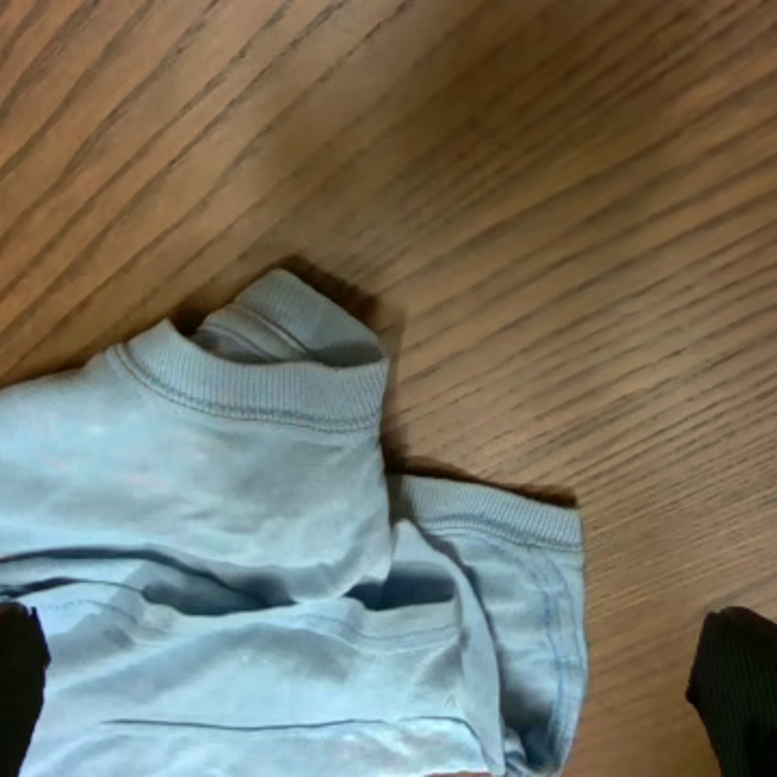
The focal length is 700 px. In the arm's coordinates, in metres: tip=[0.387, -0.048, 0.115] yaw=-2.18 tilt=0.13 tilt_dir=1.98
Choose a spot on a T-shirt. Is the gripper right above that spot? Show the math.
T-shirt: at (311, 611)
Where the gripper would land: (401, 288)
Gap right in the picture ≈ -0.027 m
Gap up in the picture ≈ -0.113 m
Picture right, in the arm's axes = (cos(yaw), sin(yaw)) = (cos(-2.18), sin(-2.18)) = (-0.572, -0.820)
Picture up, in the arm's axes = (-sin(yaw), cos(yaw)) = (0.820, -0.572)
Move = gap right · picture right + gap up · picture up = -0.027 · (-0.572, -0.820) + (-0.113) · (0.820, -0.572) = (-0.077, 0.087) m
Target = tip + move = (0.387, -0.048) + (-0.077, 0.087) = (0.310, 0.039) m
Length of the move = √((-0.077)² + 0.087²) = 0.116 m
Lined up (within 0.02 m)? 0.116 ≥ 0.02, so no
